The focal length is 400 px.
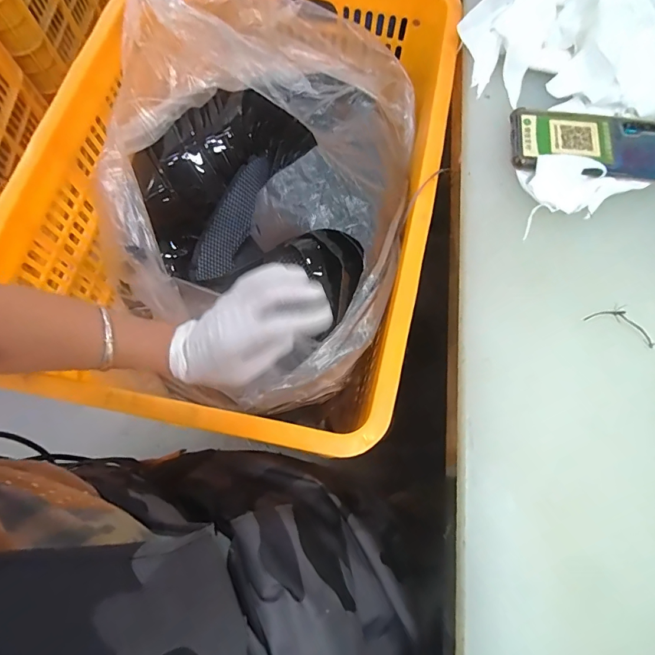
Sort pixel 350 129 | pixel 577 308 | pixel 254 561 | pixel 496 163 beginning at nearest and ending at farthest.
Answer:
pixel 254 561, pixel 577 308, pixel 496 163, pixel 350 129

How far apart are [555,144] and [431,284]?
7.95 inches

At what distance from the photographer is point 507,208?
1.301 ft

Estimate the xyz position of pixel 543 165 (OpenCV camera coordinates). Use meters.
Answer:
(0.214, -0.161, 0.396)

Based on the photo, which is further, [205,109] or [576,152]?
[205,109]

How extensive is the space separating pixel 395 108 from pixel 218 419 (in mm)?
475

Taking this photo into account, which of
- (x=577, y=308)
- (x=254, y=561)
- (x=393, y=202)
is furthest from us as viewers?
(x=393, y=202)

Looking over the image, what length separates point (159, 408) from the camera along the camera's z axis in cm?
35.3

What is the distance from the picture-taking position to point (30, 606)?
15.5 cm

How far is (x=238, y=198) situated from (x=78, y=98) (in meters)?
0.20

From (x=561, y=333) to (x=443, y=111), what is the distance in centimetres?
27.4

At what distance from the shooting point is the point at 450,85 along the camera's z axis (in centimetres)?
45.7

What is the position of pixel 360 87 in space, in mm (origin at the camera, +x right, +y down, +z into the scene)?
(45, -329, 555)

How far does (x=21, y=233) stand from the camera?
1.415 ft

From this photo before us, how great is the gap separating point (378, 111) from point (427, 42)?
128 mm

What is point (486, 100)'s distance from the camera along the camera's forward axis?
0.44 metres

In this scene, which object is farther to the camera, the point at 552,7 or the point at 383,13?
the point at 383,13

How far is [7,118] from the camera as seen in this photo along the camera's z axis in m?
0.71

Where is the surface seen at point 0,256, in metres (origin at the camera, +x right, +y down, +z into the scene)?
(-0.331, -0.072, 0.418)

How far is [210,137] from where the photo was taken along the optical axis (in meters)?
0.54

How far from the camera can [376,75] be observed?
577 mm

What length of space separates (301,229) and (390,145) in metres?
0.20

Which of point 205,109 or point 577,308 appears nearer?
point 577,308
